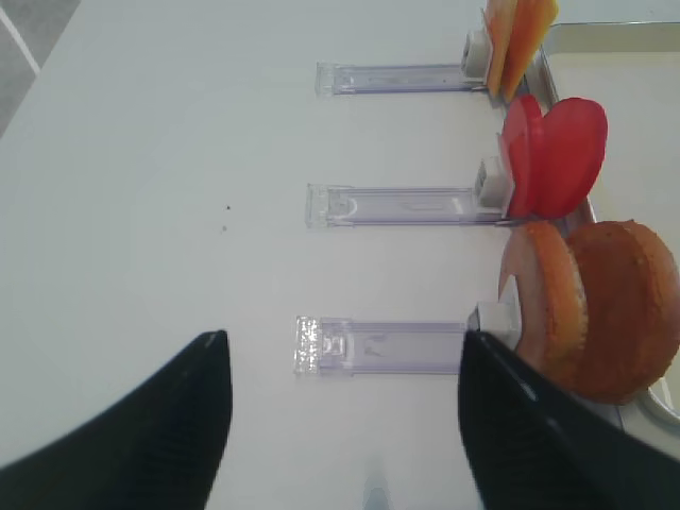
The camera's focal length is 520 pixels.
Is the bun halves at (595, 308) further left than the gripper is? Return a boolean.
False
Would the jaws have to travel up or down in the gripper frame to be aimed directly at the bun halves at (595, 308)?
Down.
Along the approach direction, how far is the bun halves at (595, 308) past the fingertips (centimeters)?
Around 14.0 cm.
